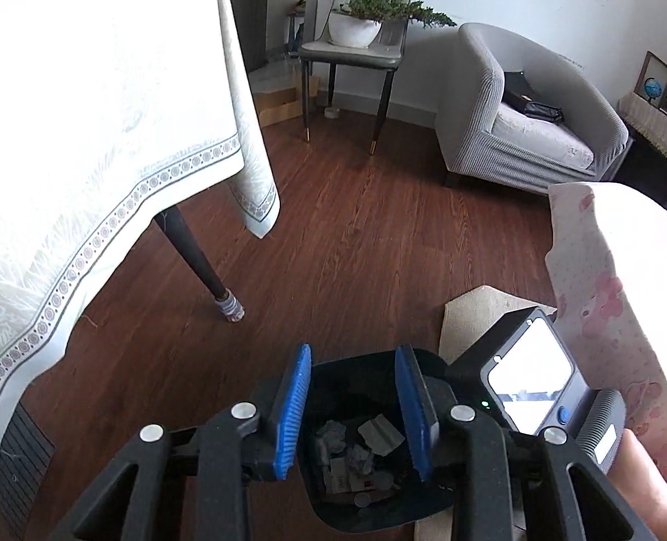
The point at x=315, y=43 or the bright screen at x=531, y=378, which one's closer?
bright screen at x=531, y=378
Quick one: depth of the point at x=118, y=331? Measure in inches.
26.7
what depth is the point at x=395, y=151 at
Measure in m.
1.326
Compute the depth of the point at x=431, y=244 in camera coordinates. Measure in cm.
95.2
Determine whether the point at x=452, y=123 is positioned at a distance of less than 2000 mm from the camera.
Yes
